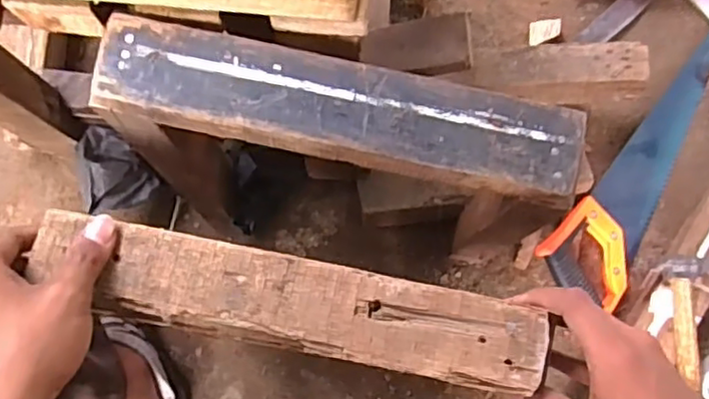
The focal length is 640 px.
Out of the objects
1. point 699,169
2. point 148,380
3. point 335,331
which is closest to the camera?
point 335,331

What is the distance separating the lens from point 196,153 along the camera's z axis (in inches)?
22.42

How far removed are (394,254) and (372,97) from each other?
0.41 metres

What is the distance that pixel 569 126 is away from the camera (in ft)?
1.33

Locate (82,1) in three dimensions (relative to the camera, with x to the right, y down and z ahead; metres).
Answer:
(-0.170, -0.123, 0.429)

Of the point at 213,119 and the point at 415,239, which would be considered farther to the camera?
the point at 415,239

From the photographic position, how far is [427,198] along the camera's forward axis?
74.6 centimetres

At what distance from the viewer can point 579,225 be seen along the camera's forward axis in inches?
30.03

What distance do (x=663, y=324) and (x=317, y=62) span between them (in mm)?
559

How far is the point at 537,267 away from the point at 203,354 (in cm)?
42.4

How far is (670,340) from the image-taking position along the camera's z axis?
28.59 inches

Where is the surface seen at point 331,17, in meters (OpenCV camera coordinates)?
(-0.013, -0.111, 0.413)

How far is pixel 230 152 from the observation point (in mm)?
764

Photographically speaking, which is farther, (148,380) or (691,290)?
(691,290)

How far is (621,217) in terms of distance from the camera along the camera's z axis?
0.80 metres

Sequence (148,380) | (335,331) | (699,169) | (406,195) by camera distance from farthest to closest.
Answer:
(699,169) → (406,195) → (148,380) → (335,331)

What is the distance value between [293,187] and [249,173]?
0.06 metres

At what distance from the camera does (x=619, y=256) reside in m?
0.78

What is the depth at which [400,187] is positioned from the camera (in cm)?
73.8

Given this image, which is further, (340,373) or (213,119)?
(340,373)

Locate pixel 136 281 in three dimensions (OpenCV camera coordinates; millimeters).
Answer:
(-129, 50, 387)

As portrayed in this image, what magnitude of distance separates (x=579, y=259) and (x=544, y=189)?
0.44 m

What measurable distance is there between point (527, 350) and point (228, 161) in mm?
481
